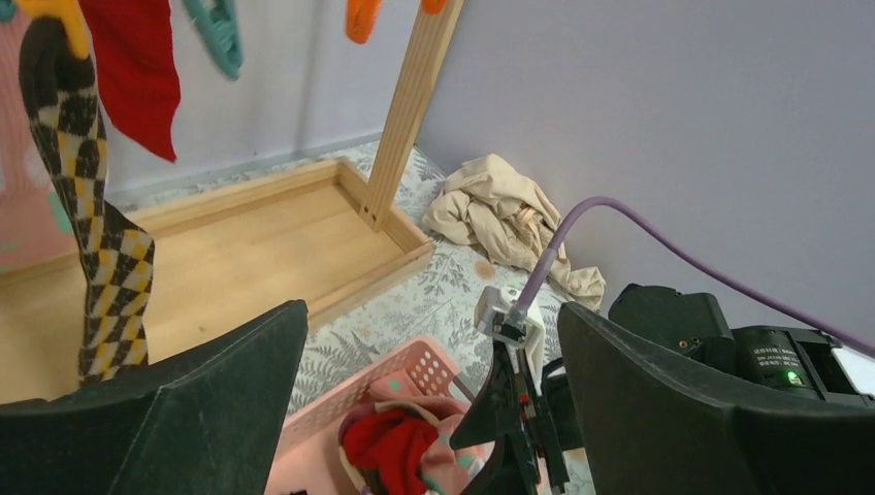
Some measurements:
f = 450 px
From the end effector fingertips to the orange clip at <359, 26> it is 293 millimetres.
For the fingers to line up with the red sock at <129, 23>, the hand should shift 280 millimetres to the left.
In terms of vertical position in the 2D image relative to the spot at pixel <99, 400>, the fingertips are further up.
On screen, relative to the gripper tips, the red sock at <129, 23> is higher.
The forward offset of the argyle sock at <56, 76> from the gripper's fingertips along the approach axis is 127 millimetres.
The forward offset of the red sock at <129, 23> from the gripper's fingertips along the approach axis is 333 millimetres.
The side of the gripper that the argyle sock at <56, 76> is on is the left.
